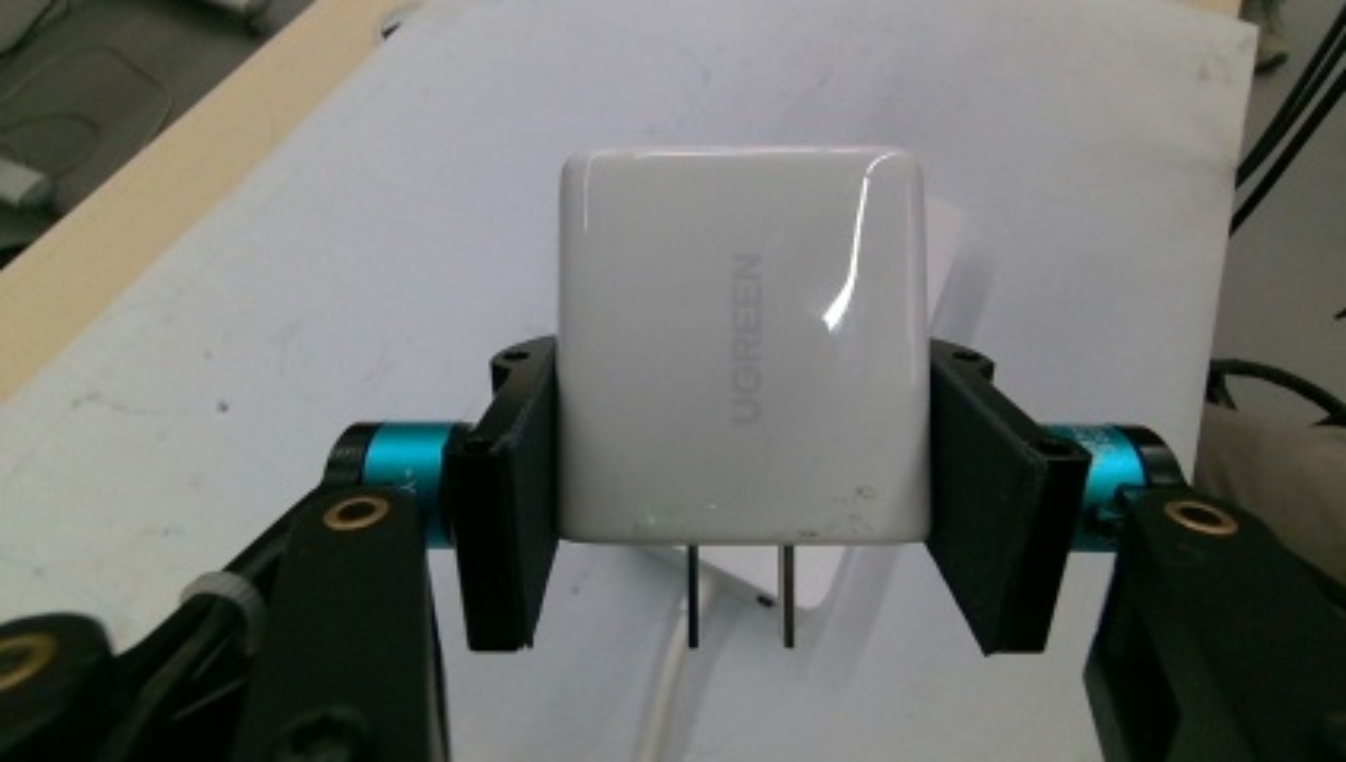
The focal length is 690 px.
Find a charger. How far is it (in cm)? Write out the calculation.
Position in the image: (744, 334)
Edges: (740, 152), (745, 545)
Size in the image = √((745 - 740)² + (545 - 152)²) = 393 px
Physical size ≈ 5.5 cm
Distance from the camera = focal length · physical size / size in the image = 690 · 5.5 / 393 = 9.7 cm
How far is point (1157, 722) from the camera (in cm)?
6.6
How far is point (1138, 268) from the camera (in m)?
0.358
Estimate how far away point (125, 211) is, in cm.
40.0
